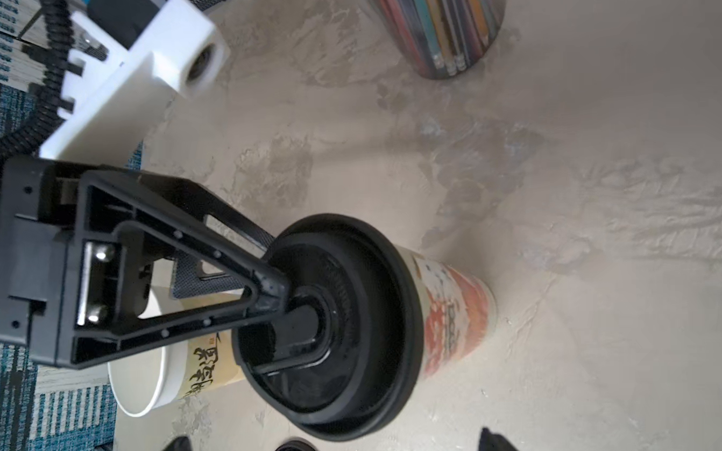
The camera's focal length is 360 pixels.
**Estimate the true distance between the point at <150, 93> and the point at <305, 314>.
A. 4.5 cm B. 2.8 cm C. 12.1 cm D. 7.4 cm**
C.

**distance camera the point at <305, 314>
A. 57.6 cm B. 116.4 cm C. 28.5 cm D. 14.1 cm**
D.

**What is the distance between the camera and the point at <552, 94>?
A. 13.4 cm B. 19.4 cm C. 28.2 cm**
C.

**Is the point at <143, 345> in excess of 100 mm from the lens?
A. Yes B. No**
A.

